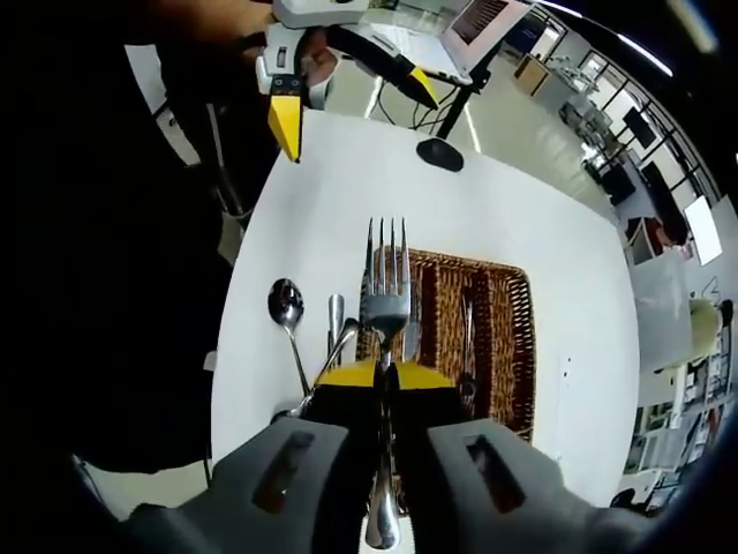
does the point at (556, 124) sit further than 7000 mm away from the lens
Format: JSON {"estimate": false}
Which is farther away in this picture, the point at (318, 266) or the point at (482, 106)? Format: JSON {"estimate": "point at (482, 106)"}
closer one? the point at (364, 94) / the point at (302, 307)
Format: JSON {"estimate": "point at (302, 307)"}
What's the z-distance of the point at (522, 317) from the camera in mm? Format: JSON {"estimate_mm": 330}
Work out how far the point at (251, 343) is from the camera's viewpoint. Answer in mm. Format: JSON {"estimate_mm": 259}
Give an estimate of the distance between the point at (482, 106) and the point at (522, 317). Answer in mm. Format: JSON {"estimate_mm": 2930}
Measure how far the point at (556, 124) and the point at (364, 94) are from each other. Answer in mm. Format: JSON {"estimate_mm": 3718}
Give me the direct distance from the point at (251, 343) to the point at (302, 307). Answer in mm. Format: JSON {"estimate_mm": 82}
